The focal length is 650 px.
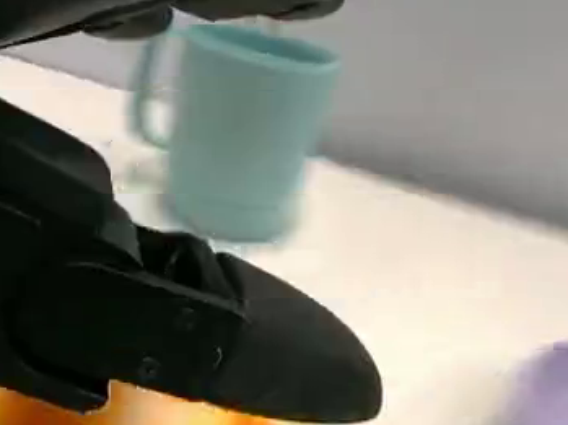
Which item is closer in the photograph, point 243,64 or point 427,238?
point 243,64

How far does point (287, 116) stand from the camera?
304 millimetres

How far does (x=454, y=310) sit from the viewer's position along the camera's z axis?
33.5cm

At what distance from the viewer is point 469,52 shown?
1.482 feet

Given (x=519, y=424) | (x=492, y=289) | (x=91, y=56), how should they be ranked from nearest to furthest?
(x=519, y=424)
(x=492, y=289)
(x=91, y=56)

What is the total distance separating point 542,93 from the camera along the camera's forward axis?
18.14 inches

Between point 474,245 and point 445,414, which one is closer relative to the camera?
point 445,414

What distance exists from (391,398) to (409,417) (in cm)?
1.1

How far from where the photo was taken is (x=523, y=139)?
47.7cm

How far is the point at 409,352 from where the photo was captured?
29.0cm

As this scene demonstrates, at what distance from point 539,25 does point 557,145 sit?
90 millimetres

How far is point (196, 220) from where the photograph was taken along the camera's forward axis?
0.334 m

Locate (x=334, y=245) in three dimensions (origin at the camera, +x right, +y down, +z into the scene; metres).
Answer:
(0.027, 0.017, 0.365)

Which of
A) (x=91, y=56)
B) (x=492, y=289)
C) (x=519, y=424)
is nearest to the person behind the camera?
(x=519, y=424)

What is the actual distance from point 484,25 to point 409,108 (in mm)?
77

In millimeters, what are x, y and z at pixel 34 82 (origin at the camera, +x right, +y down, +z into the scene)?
(-195, -102, 481)

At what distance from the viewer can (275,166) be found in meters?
0.318

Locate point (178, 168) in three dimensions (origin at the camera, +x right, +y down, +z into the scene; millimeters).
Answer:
(-55, -23, 330)

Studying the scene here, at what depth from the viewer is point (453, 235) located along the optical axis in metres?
0.424

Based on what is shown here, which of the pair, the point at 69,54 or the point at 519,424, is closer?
the point at 519,424

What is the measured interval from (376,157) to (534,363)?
9.84 inches

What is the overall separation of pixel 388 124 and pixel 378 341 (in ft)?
0.746

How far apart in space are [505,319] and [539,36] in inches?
8.32
